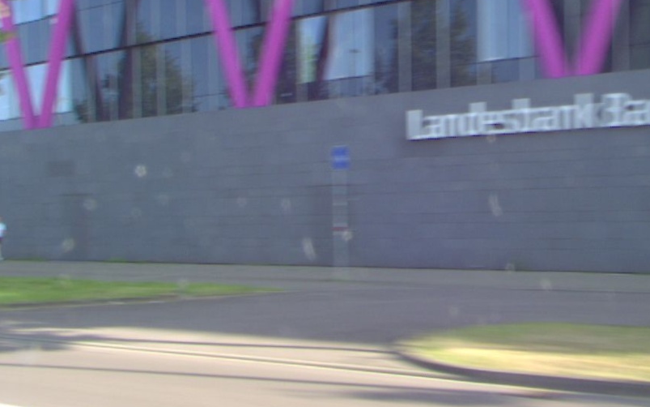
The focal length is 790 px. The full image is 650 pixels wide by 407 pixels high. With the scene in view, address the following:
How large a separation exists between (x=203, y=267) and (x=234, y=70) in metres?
6.26

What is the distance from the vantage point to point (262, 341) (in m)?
11.1

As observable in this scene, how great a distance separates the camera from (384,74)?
25.2m

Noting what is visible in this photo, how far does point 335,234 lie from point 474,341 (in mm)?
14695

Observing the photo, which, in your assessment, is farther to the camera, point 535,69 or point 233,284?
point 535,69

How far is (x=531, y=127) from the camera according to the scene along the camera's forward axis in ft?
67.4

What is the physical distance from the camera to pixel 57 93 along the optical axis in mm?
32523

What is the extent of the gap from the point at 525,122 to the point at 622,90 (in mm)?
2654

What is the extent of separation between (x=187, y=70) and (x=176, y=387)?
2337cm

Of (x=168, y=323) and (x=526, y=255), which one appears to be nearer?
(x=168, y=323)

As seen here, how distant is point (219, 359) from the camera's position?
996 centimetres

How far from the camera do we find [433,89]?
2413 centimetres

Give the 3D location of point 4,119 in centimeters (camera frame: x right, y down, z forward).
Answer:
(-1424, -359, 3821)

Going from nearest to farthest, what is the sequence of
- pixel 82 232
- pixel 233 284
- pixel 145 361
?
pixel 145 361
pixel 233 284
pixel 82 232

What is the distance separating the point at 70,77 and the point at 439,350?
28709 millimetres

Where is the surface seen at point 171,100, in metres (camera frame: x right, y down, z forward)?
(-5.62, -3.64, 30.88)

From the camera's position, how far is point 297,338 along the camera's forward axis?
11293mm

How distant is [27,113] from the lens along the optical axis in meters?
33.1

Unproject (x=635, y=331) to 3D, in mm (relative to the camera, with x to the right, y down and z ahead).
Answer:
(4263, 1675, 10397)

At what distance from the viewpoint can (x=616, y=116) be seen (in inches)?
761

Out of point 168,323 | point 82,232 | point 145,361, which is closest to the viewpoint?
point 145,361

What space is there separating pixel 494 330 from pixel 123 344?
16.7ft

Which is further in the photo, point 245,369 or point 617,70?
point 617,70
